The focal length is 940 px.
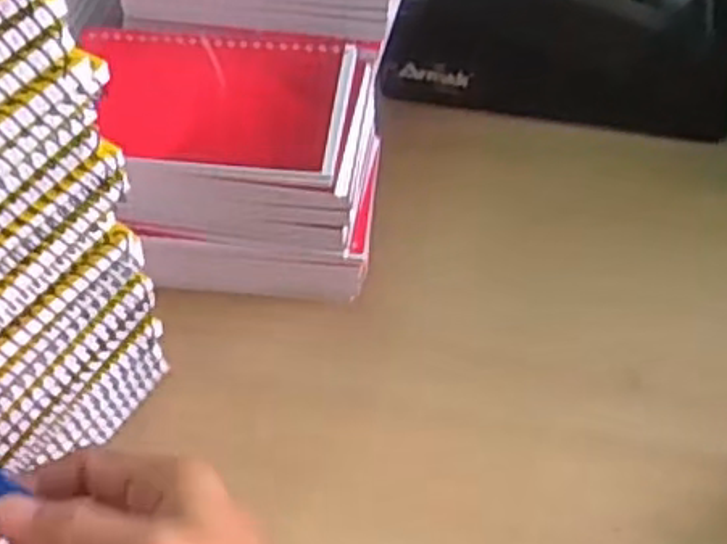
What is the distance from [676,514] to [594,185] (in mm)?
224

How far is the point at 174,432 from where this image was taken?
46.5 centimetres

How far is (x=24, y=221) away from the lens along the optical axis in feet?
1.096

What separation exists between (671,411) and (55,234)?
0.308 meters

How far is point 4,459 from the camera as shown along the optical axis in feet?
1.258

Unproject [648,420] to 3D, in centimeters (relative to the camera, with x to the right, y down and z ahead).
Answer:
(13.7, 7.3, 47.6)

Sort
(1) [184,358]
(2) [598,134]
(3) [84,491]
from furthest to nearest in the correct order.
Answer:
(2) [598,134], (1) [184,358], (3) [84,491]

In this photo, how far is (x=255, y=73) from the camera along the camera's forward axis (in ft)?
1.517

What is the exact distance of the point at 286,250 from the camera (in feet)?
1.533

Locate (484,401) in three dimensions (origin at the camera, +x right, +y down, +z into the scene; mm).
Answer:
(60, 66, 483)

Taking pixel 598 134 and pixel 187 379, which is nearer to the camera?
pixel 187 379

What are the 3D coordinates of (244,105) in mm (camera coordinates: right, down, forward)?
(-58, -80, 453)

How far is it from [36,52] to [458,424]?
0.899 ft

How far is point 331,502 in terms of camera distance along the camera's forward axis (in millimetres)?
442

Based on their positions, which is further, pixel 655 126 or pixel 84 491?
pixel 655 126

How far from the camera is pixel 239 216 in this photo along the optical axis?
0.450 metres

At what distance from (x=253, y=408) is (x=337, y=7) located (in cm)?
20.3

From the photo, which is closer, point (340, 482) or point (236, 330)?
point (340, 482)

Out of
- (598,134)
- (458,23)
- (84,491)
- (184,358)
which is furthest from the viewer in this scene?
(598,134)

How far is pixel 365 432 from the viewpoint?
46.7 centimetres

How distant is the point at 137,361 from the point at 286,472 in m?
0.090

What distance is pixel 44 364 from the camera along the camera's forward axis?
0.380m

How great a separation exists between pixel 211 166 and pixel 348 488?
0.165 metres
